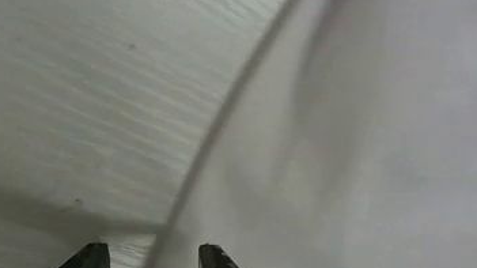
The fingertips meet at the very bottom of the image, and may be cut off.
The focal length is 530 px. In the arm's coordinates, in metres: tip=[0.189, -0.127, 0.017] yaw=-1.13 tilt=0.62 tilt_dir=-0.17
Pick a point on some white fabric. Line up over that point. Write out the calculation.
White fabric: pixel (402, 170)
Where the gripper would land: (138, 241)
Offset right in the image ≈ 0.096 m
Offset up in the image ≈ 0.010 m
Image right, in the arm's axes = (cos(yaw), sin(yaw)) = (cos(-1.13), sin(-1.13)) = (0.427, -0.904)
Image up, in the arm's axes = (-sin(yaw), cos(yaw)) = (0.904, 0.427)
Move = offset right × image right + offset up × image up = 0.096 × (0.427, -0.904) + 0.010 × (0.904, 0.427) = (0.050, -0.083) m
New position = tip + move = (0.189, -0.127) + (0.050, -0.083) = (0.239, -0.210) m
Length of the move = √(0.050² + (-0.083)²) = 0.097 m
Lined up before moving (within 0.02 m)? 0.097 ≥ 0.02, so no
